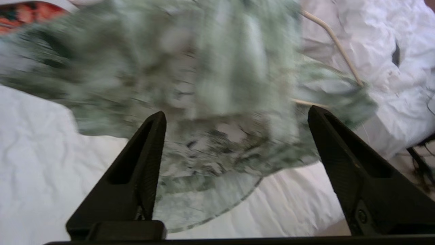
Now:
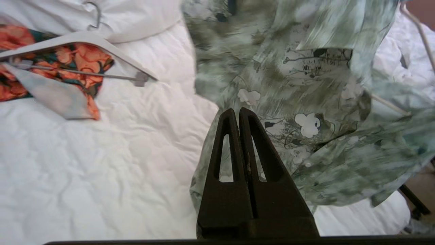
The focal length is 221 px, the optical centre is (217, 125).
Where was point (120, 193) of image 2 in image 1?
[64, 156]
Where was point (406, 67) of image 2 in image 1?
[397, 63]
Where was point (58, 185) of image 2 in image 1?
[5, 142]
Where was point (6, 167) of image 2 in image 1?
out of view
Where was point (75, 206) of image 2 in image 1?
[19, 163]
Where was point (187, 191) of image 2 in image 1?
hidden
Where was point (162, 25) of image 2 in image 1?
out of view
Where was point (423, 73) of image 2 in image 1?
[414, 72]
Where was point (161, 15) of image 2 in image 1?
out of view
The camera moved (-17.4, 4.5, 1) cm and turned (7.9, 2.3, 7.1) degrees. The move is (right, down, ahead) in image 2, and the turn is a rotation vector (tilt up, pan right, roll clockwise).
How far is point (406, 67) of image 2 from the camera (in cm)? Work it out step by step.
In image 1: (397, 63)
Lens distortion: small
With the camera's turn undone = (397, 63) rotated by (-7.9, -2.3, -7.1) degrees = (370, 76)
Shift in x = 370 - 406 = -36 px
Pixels from centre = 370 - 217 = 153 px
Depth = (focal length * move right - pixels from centre * move ahead) / shift = (221 * (-17.4) - 153 * 1) / (-36) = (-3845.4 - 153) / (-36) = -3998.4 / (-36) = 111.1 cm
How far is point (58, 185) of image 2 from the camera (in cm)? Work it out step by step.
In image 1: (5, 142)
Lens distortion: small
With the camera's turn undone = (5, 142) rotated by (-7.9, -2.3, -7.1) degrees = (-13, 203)
Shift in x = -13 - 58 = -71 px
Pixels from centre = -13 - 217 = -230 px
Depth = (focal length * move right - pixels from centre * move ahead) / shift = (221 * (-17.4) - (-230) * 1) / (-71) = (-3845.4 - (-230)) / (-71) = -3615.4 / (-71) = 50.9 cm
